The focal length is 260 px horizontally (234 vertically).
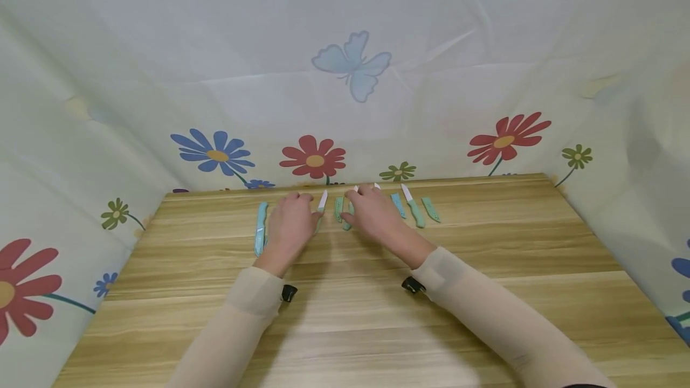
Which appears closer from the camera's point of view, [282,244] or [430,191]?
[282,244]

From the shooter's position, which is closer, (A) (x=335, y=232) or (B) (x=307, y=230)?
(B) (x=307, y=230)

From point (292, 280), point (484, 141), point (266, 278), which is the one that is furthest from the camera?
point (484, 141)

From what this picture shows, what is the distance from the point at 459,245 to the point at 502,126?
0.952 feet

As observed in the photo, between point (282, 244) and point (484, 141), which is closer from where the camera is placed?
point (282, 244)

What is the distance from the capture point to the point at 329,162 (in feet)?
2.01

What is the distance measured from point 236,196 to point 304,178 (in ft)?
0.61

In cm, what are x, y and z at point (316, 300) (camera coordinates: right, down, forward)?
(-6.4, 21.6, 49.1)

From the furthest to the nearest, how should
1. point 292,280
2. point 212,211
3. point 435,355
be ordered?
1. point 212,211
2. point 292,280
3. point 435,355

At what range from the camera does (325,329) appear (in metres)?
0.45

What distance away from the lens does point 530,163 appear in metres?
0.67

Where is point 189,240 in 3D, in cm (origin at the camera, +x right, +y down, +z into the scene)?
(-36.5, 11.2, 59.7)

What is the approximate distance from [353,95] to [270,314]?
41.5 cm

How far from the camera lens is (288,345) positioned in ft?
1.44

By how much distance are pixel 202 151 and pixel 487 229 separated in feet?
2.12

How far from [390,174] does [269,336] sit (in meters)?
0.46

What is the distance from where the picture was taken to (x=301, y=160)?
595 mm

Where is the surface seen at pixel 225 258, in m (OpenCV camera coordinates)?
(-0.262, 0.145, 0.552)

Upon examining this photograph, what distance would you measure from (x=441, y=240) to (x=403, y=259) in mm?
178

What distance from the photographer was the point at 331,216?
0.63 meters

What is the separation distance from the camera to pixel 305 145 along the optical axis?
561 millimetres

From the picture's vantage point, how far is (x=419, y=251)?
0.42 metres

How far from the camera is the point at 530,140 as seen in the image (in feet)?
1.97
